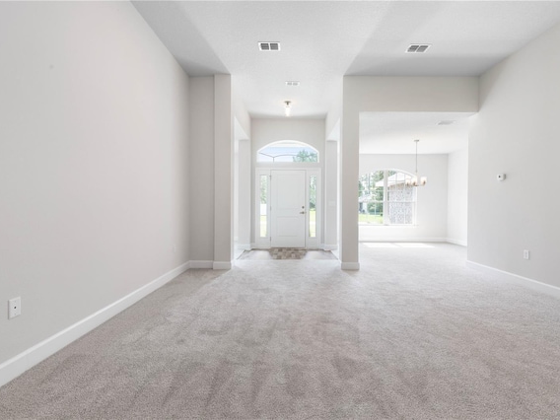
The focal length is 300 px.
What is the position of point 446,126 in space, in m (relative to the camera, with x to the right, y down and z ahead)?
(3.62, -1.81, 6.49)

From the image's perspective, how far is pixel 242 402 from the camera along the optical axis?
1.54 m

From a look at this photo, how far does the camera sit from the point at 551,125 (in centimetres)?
346

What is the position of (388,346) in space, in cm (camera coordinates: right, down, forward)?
(79, 98, 216)

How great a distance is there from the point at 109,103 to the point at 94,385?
2.24 m

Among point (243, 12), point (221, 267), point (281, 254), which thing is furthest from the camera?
point (281, 254)

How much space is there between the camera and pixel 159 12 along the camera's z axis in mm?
3259

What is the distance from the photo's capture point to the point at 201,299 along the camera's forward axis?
3312 millimetres

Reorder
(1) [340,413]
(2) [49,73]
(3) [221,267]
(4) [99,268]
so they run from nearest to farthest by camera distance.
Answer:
1. (1) [340,413]
2. (2) [49,73]
3. (4) [99,268]
4. (3) [221,267]

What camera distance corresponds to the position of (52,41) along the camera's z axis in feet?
6.80

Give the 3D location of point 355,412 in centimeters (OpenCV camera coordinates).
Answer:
(37, 99, 146)

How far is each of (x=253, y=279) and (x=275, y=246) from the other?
333cm

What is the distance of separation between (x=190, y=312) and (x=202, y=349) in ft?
2.79

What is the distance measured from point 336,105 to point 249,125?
7.75ft

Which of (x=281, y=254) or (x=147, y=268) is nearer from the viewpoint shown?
(x=147, y=268)

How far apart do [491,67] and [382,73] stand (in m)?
1.59

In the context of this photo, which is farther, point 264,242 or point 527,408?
point 264,242

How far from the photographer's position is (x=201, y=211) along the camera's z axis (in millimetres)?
4917

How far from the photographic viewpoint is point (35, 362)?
192cm

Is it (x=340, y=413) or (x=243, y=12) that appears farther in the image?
(x=243, y=12)

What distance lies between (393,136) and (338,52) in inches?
157

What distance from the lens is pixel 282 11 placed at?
3.21 metres

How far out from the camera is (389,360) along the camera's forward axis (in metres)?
1.96
